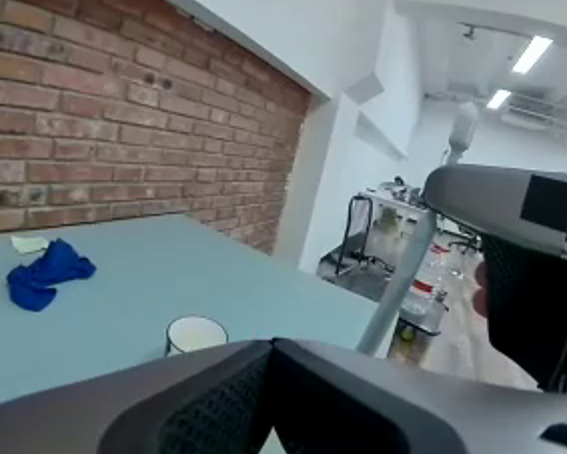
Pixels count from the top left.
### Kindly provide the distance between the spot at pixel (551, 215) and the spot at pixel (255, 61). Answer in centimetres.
132

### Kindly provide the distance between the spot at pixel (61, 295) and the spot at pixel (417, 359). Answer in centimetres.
217

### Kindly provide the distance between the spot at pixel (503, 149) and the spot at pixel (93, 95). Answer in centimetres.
691

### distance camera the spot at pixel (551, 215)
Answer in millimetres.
98

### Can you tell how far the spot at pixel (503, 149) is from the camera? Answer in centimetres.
529

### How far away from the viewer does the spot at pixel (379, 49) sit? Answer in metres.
1.55

